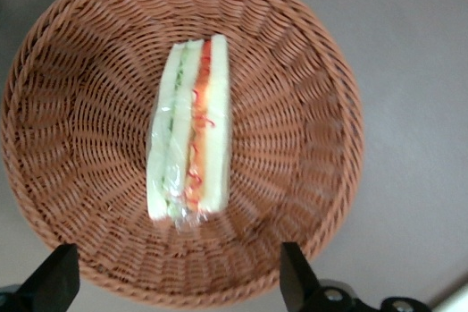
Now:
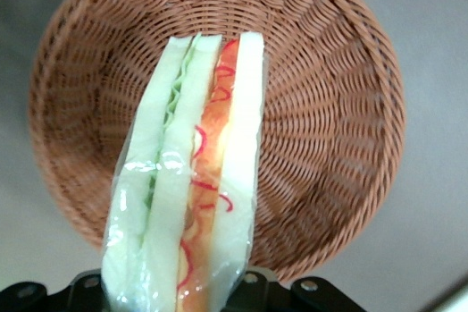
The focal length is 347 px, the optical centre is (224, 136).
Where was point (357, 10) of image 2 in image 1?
[324, 42]
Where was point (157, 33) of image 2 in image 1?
[138, 46]
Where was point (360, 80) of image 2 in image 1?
[324, 107]
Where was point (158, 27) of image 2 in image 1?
[140, 40]
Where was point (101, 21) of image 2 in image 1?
[84, 29]
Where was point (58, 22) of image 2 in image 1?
[42, 25]
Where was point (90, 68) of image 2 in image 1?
[69, 72]
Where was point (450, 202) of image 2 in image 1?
[406, 234]
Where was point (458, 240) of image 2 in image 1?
[413, 273]
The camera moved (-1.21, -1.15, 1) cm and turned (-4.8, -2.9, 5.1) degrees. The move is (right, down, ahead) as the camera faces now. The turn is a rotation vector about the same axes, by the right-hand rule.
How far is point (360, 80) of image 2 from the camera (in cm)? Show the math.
Match in image 1: (324, 107)
Lens distortion: small
Corrected for the turn = (324, 107) rotated by (4.8, 2.9, -5.1) degrees = (340, 67)
Shift in x = 340 − 360 = -20 px
Pixels from centre = 340 − 224 = 116 px
Depth = (focal length × move right − pixels from centre × move ahead) ÷ shift = (347 × (-1.21) − 116 × 1) ÷ (-20) = (-419.87 − 116) ÷ (-20) = -535.87 ÷ (-20) = 26.8 cm
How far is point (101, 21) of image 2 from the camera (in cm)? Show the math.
Match in image 1: (84, 29)
Lens distortion: small
Corrected for the turn = (84, 29) rotated by (4.8, 2.9, -5.1) degrees = (90, 11)
Shift in x = 90 − 101 = -11 px
Pixels from centre = 90 − 224 = -134 px
Depth = (focal length × move right − pixels from centre × move ahead) ÷ shift = (347 × (-1.21) − (-134) × 1) ÷ (-11) = (-419.87 − (-134)) ÷ (-11) = -285.87 ÷ (-11) = 26.0 cm
